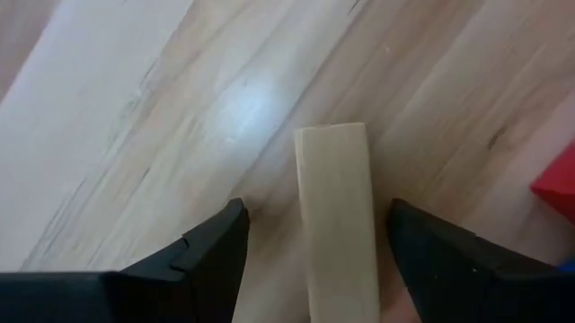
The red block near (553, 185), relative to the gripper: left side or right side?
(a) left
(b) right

(b) right

